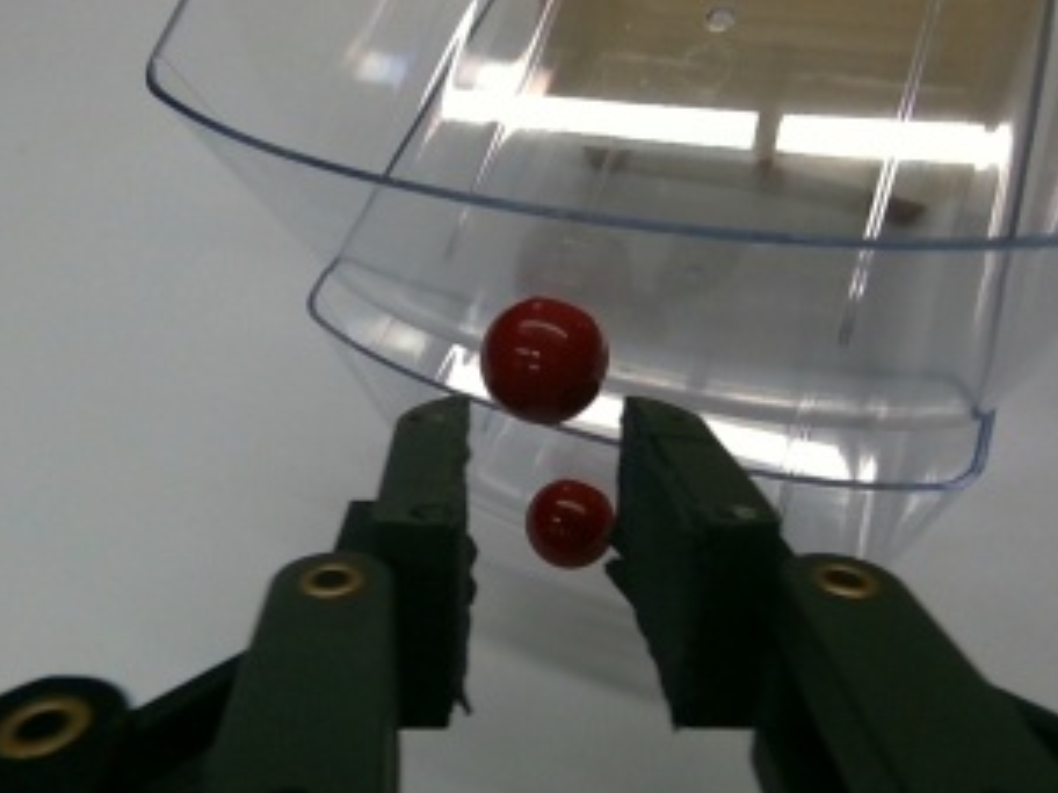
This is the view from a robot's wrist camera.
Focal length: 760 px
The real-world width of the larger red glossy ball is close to 0.018 m.
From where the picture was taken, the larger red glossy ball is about 0.105 m away.
